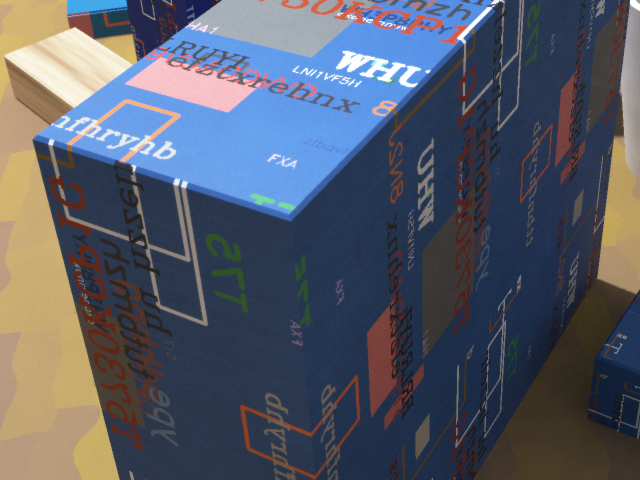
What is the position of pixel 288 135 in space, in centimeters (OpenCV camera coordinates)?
(-0.6, -2.0, 21.6)

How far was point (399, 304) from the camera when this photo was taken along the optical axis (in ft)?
0.82

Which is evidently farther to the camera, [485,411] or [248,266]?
[485,411]

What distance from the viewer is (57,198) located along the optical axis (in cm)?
22.9

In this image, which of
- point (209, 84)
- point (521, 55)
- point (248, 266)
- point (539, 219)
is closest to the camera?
point (248, 266)

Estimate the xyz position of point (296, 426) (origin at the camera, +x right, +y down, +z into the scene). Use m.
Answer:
(-0.005, 0.038, 0.230)

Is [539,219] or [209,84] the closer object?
[209,84]

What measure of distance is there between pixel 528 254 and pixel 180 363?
0.424ft

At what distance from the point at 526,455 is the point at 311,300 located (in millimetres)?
166

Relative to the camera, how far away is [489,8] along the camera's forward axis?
0.827 feet

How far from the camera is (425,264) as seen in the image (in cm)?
25.9

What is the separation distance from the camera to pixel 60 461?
0.36 meters

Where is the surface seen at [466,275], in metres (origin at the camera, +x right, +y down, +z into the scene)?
(0.037, 0.009, 0.286)

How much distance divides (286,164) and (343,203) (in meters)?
0.01

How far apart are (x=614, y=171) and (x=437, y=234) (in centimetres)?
23.2

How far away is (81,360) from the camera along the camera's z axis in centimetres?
40.0

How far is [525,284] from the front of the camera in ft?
1.10

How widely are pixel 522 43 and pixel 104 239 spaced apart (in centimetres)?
11.3

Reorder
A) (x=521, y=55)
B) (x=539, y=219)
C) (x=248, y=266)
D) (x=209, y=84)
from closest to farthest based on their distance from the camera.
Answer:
(x=248, y=266)
(x=209, y=84)
(x=521, y=55)
(x=539, y=219)

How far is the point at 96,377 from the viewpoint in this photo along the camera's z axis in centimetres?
26.2

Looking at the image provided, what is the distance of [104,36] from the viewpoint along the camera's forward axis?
592 mm

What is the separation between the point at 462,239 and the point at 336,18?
0.206 feet
